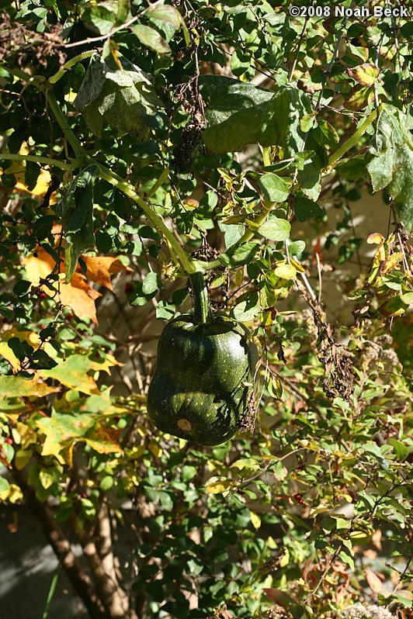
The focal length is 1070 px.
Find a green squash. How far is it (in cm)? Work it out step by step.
Location: (203, 374)
Endpoints: (195, 440), (203, 276)
Size in pixels = √((203 − 195)² + (440 − 276)²) = 164 px
Physical size ≈ 22.0 cm
Depth = focal length × physical size / size in pixels = 1070 × 22.0 / 164 = 143.5 cm
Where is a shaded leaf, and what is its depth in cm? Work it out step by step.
Location: (252, 115)
Endpoints: (206, 108), (299, 123)
Size in pixels = √((299 − 206)² + (123 − 108)²) = 94 px
Physical size ≈ 10.9 cm
Depth = focal length × physical size / size in pixels = 1070 × 10.9 / 94 = 124.1 cm
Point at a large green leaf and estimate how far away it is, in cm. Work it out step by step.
Location: (393, 162)
Endpoints: (386, 106), (407, 230)
Size in pixels = √((407 − 386)² + (230 − 106)²) = 126 px
Physical size ≈ 14.3 cm
Depth = focal length × physical size / size in pixels = 1070 × 14.3 / 126 = 121.4 cm
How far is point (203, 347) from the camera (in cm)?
140.4
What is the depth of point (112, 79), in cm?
123.8
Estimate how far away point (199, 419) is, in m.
1.422
